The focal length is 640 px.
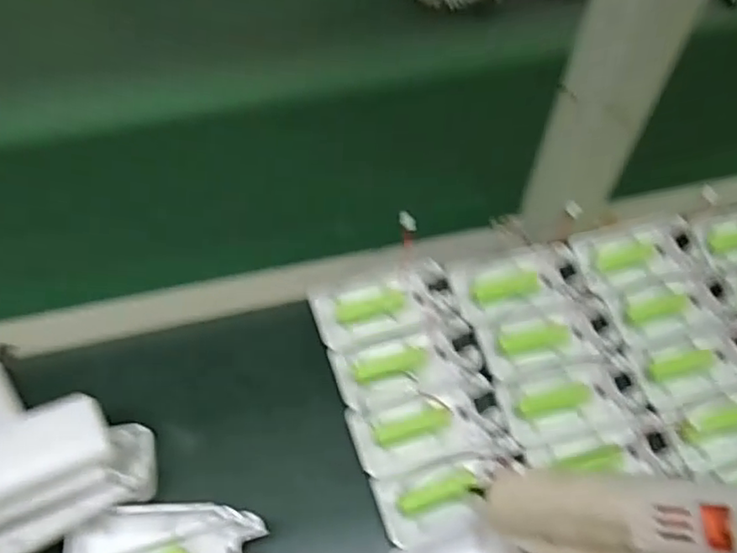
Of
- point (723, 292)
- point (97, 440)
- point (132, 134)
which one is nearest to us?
point (97, 440)

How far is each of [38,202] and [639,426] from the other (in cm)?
52.0

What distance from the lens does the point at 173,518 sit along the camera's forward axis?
37.4cm

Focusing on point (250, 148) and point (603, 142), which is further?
point (250, 148)

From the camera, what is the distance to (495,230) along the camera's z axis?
0.48 m

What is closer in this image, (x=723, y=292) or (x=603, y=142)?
(x=603, y=142)

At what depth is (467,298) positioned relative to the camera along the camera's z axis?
452 millimetres

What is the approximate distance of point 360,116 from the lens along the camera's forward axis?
26.93 inches

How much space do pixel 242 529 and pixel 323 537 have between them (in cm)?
5.2

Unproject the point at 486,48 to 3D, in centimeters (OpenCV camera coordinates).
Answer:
(11.3, -21.2, 62.4)

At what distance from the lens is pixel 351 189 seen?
698 millimetres

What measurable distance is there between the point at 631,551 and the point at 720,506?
0.160ft

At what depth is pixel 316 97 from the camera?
68.9cm

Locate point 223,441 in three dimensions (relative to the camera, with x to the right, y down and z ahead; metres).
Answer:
(-0.092, 0.108, 0.411)

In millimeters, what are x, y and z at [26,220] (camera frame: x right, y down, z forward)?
(-293, -45, 578)

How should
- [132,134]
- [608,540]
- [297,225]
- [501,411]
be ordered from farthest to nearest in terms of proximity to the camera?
[297,225], [132,134], [501,411], [608,540]

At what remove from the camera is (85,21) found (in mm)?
683

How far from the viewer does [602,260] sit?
46.4cm

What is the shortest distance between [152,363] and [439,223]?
35.0 cm

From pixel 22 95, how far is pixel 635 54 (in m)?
0.61

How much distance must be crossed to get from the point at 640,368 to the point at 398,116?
36.9 cm

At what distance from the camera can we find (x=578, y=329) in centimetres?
44.6
